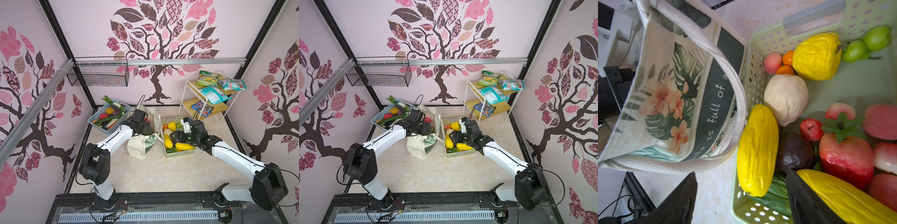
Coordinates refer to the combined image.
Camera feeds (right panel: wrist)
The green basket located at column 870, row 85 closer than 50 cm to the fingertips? yes
